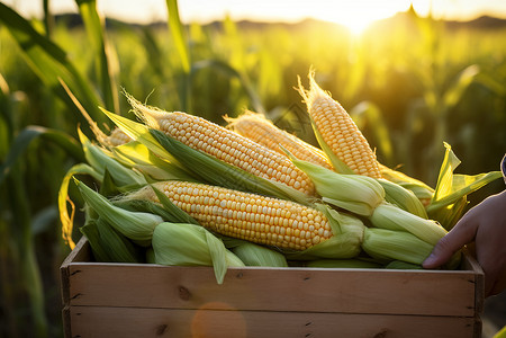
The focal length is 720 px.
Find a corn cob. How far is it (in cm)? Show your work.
Location: (246, 214)
Endpoints: (132, 194), (332, 234)
Apparent size = sqrt((332 - 132)^2 + (234 - 194)^2) = 204 px
Actual size ≈ 18.5 cm
Distance = focal length * actual size / apparent size = 720 * 18.5 / 204 = 65.3 cm
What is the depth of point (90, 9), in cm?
84.9
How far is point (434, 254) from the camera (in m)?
0.623
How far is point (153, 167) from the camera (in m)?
0.727
